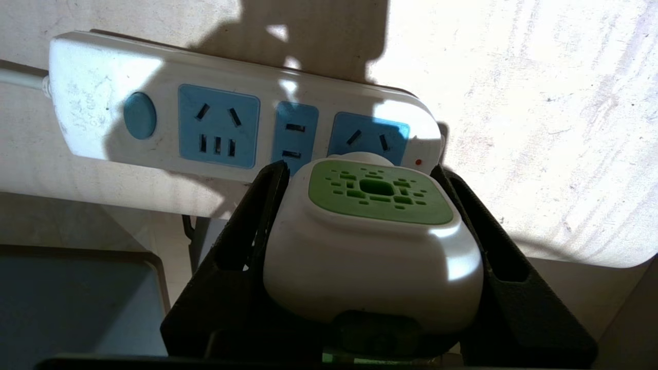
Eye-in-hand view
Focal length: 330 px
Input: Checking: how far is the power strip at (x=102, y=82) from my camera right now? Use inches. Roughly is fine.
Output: 5 in
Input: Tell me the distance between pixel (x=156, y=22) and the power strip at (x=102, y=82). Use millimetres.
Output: 31 mm
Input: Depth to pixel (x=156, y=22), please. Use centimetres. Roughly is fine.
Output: 13 cm
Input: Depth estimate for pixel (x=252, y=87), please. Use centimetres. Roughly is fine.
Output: 13 cm
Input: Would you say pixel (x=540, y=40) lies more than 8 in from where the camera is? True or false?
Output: False
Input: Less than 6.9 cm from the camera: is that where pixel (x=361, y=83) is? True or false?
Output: False
